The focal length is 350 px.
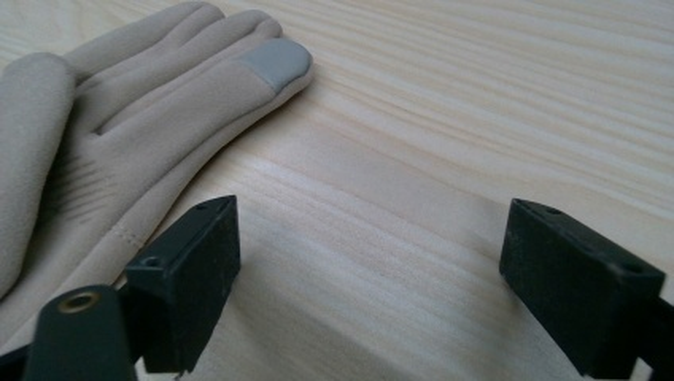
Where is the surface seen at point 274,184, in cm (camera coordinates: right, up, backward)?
(-2.1, 0.2, -11.9)

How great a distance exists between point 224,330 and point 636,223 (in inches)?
5.18

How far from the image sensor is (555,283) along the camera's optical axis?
0.07m

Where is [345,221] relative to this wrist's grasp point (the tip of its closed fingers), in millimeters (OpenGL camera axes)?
(-6, -4, -1)

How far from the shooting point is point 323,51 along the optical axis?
5.91 inches

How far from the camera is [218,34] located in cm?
14.1

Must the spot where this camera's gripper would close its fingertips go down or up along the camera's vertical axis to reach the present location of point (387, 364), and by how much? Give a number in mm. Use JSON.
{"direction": "down", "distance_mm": 41}

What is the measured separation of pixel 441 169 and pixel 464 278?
0.04 m

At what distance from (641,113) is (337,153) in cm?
11.6

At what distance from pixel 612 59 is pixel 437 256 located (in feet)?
0.39

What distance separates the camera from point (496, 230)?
110mm

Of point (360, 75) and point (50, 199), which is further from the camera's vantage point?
point (360, 75)

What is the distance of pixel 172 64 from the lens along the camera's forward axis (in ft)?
0.43

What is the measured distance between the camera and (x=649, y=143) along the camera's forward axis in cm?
12.3

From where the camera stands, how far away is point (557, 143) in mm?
125

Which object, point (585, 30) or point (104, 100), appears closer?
point (104, 100)

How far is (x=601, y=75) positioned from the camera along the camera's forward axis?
14.0cm

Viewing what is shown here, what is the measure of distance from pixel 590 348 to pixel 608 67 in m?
0.13

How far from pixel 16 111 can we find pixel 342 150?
0.10 metres

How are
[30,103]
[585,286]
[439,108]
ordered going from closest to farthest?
[585,286], [30,103], [439,108]

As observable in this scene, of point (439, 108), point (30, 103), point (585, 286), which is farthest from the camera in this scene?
point (439, 108)

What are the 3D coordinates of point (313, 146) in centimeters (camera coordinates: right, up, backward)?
(-0.8, 1.6, -12.7)

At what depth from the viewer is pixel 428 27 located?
0.16 meters

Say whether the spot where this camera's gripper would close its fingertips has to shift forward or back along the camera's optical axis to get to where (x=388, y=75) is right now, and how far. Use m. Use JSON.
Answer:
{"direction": "forward", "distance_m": 0.031}

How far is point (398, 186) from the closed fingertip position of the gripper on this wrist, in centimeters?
1.6

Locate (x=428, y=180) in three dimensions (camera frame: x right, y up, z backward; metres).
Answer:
(0.032, 0.003, -0.120)
